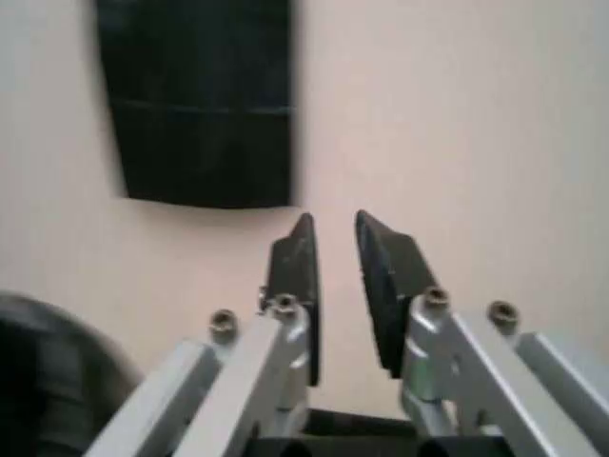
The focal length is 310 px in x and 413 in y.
[request] Say the depth of the spot at pixel (x=176, y=86).
[reply] 438mm
[request] Assess if the spot at pixel (x=122, y=223) is at a larger distance from the camera than the spot at pixel (x=166, y=59). (yes/no)
[reply] Yes
[request] Which has the larger distance to the camera, the spot at pixel (x=110, y=208) or the spot at pixel (x=147, y=36)?
[reply] The spot at pixel (x=110, y=208)
[request] Which one is deeper in the image, the spot at pixel (x=235, y=158) or the spot at pixel (x=174, y=278)?
[reply] The spot at pixel (x=174, y=278)
[request] Can you estimate how far the spot at pixel (x=166, y=59) is from the spot at pixel (x=110, y=208)?
[reply] 233mm
